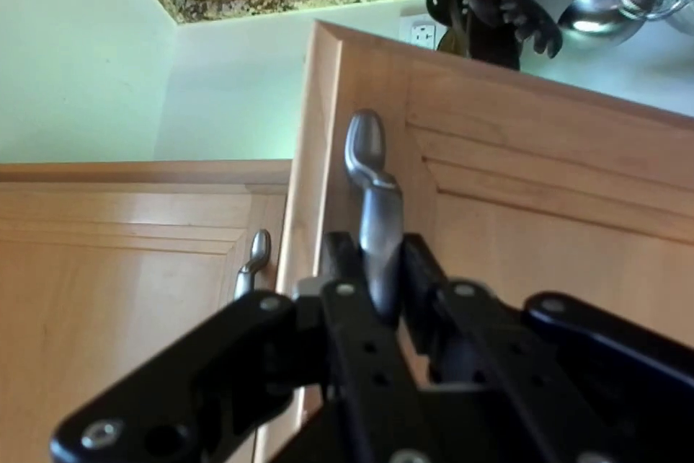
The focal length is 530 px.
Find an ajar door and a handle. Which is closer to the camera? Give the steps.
Ajar door: at (566, 217), depth ≈ 20.5 cm
Handle: at (380, 217), depth ≈ 15.7 cm
Comparison: 15.7 < 20.5
Answer: handle
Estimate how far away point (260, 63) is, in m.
0.84
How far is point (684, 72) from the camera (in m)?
0.62
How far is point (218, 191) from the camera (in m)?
0.42
